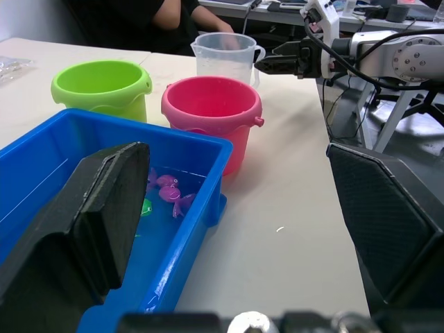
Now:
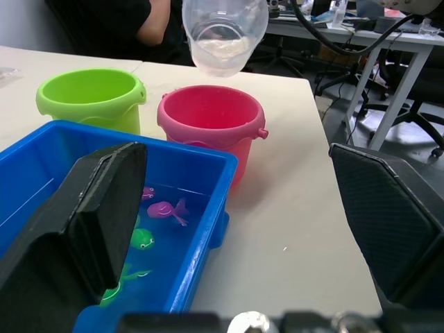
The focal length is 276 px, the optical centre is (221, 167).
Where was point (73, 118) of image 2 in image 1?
[85, 106]
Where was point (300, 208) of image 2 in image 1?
[294, 192]
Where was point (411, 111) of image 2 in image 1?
[425, 102]
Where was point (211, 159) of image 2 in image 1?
[209, 144]
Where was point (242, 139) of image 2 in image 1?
[238, 127]
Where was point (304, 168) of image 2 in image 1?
[301, 155]
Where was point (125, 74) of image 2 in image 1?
[133, 66]
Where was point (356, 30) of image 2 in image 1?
[367, 18]
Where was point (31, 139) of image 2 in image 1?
[47, 125]
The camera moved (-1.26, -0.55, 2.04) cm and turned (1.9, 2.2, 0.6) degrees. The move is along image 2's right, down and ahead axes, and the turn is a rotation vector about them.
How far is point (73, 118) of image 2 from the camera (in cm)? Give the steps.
Match in image 1: (85, 106)
Lens distortion: small
Corrected for the turn = (85, 106) rotated by (-1.9, -2.2, -0.6) degrees = (72, 116)
Parallax in y = 116 − 118 = -2 px, too small to triangulate
Estimated depth ≈ 26.7 cm
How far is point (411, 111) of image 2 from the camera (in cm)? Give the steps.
Match in image 1: (425, 102)
Lens distortion: small
Corrected for the turn = (425, 102) rotated by (-1.9, -2.2, -0.6) degrees = (407, 111)
Parallax in x = 407 − 411 = -4 px, too small to triangulate
Estimated depth ≈ 179.9 cm
